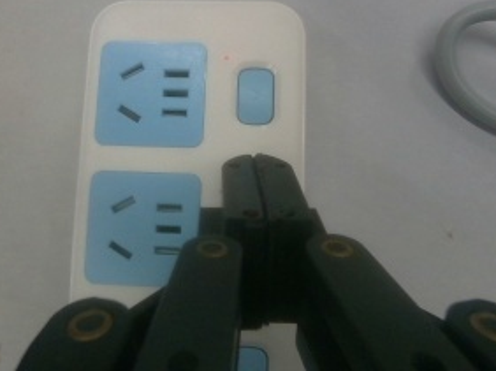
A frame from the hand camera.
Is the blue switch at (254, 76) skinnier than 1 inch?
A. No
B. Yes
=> B
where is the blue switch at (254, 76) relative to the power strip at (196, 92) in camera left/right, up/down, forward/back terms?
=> Right by 0.7 inches; up by 0.2 inches; forward by 0.0 inches
